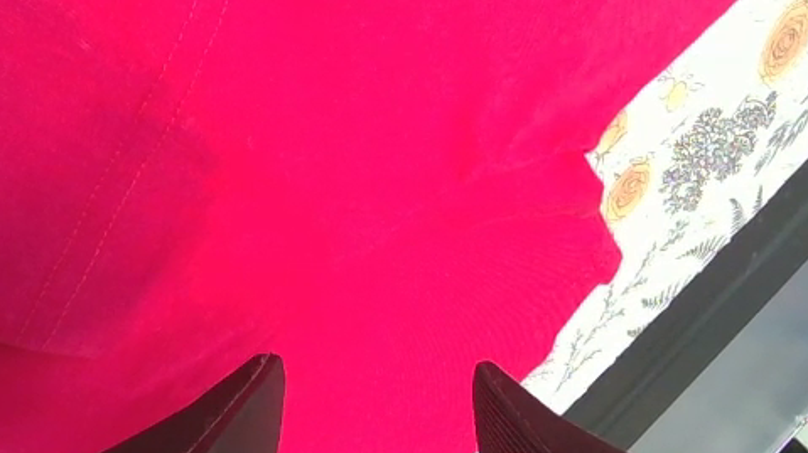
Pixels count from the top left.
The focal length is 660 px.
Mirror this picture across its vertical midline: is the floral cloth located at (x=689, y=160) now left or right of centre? left
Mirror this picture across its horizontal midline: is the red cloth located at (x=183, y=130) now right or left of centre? left
